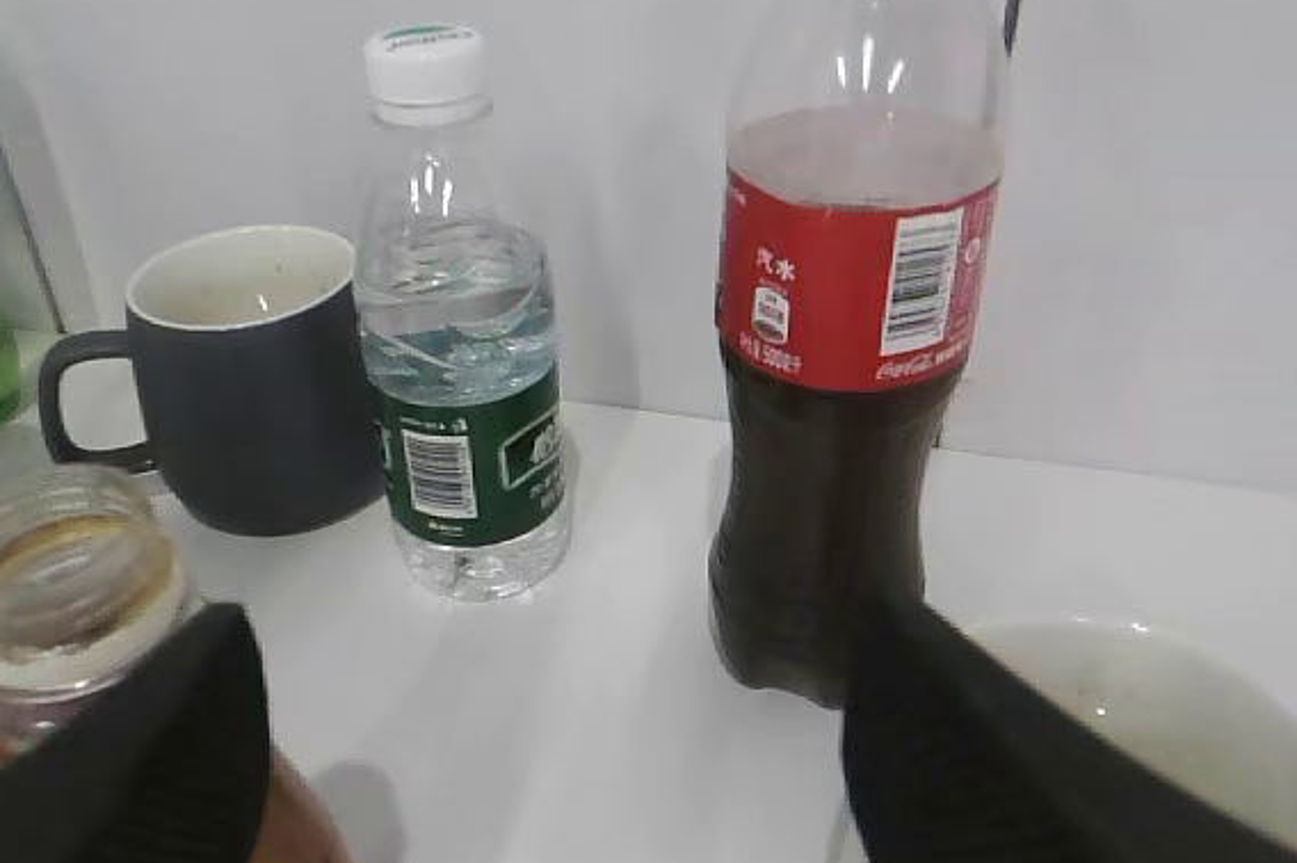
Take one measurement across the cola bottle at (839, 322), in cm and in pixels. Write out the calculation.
Physical size ≈ 5.7 cm
Edge pixels: (718, 314), (971, 332)
Size in pixels = √((971 − 718)² + (332 − 314)²) = 254 px
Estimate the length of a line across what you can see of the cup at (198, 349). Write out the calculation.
Physical size ≈ 10.5 cm
Edge pixels: (185, 242), (222, 530)
Size in pixels = √((222 − 185)² + (530 − 242)²) = 290 px
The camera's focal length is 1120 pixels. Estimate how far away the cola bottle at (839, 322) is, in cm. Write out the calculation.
Depth = focal length × physical size / size in pixels = 1120 × 5.7 / 254 = 25.1 cm
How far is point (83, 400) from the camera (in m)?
0.48
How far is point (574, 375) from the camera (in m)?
0.45
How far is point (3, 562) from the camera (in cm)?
15.2
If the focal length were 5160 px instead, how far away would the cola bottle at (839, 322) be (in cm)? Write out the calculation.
Depth = focal length × physical size / size in pixels = 5160 × 5.7 / 254 = 115.8 cm
